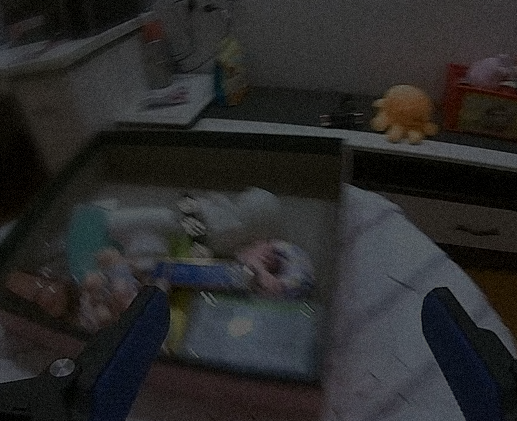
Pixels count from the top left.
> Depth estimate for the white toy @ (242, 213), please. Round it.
28 centimeters
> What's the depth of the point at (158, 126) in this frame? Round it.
114 centimeters
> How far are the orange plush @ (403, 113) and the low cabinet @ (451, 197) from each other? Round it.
28 centimeters
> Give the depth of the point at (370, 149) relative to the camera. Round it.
99 centimeters
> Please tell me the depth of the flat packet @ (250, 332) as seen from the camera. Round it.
22 centimeters
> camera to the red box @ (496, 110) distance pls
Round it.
93 centimeters
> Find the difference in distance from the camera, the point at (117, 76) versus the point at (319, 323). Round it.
95 centimeters
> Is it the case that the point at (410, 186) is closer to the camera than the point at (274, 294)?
No
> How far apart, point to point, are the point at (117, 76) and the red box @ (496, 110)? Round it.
125 centimeters
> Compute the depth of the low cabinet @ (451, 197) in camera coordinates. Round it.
98 centimeters
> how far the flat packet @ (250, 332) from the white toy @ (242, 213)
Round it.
10 centimeters
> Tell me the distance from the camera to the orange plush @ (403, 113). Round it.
97 centimeters
